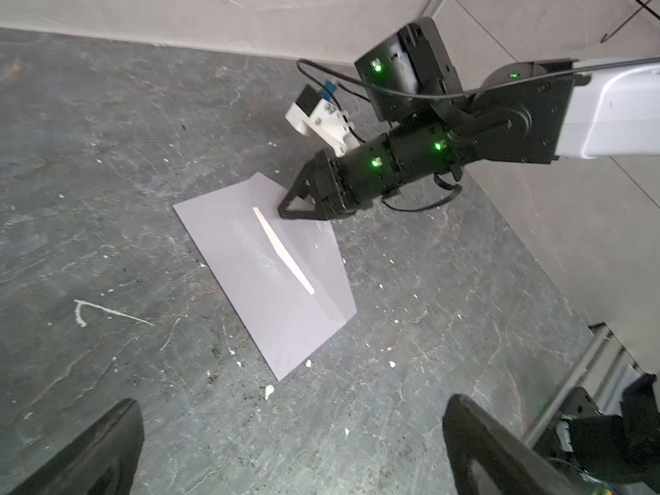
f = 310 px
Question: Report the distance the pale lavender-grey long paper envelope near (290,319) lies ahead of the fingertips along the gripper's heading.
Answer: Something like 216 mm.

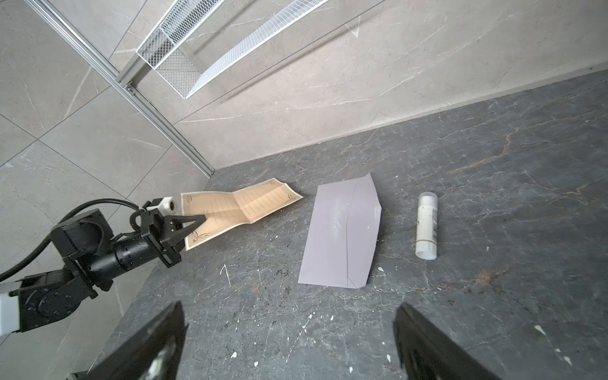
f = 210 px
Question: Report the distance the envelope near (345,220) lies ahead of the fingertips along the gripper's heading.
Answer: Something like 283 mm.

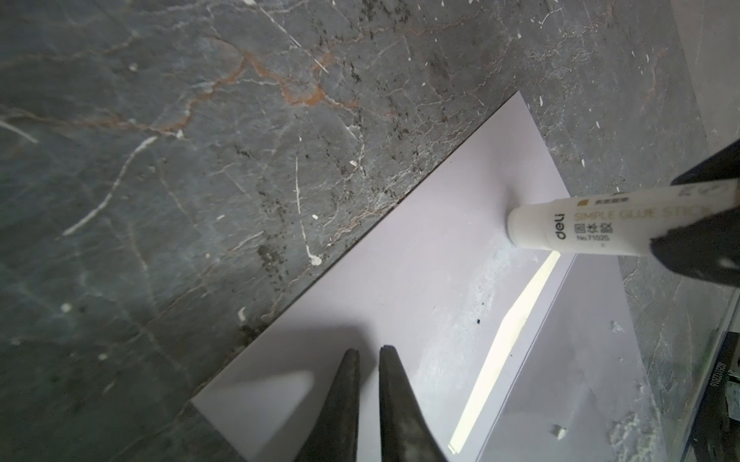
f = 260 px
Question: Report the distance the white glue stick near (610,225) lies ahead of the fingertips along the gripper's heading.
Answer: Something like 30 mm.

